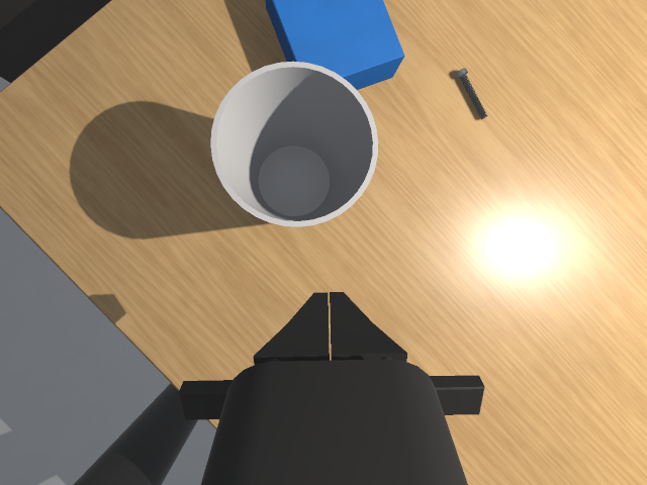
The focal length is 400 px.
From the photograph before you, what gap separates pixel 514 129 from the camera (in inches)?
13.14

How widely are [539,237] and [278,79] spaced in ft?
0.816

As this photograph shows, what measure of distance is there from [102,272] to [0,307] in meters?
0.849

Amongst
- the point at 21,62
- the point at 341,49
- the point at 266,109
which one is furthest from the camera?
the point at 21,62

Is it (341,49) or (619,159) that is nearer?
(341,49)

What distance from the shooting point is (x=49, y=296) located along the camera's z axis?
0.924m

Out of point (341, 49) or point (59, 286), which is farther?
point (59, 286)

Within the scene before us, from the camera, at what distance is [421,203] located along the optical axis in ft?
1.065

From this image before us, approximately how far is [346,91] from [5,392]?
109.7 centimetres

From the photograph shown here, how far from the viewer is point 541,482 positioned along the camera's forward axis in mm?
324

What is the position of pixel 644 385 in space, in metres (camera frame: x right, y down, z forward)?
(0.270, 0.120, 0.335)

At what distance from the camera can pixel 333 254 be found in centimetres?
31.7

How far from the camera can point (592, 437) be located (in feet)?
1.080

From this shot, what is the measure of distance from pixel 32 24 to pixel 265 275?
0.646 meters

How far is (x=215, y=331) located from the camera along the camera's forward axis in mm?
307

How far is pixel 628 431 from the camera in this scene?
33.2 centimetres

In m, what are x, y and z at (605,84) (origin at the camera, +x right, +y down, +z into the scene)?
(0.242, -0.136, 0.342)
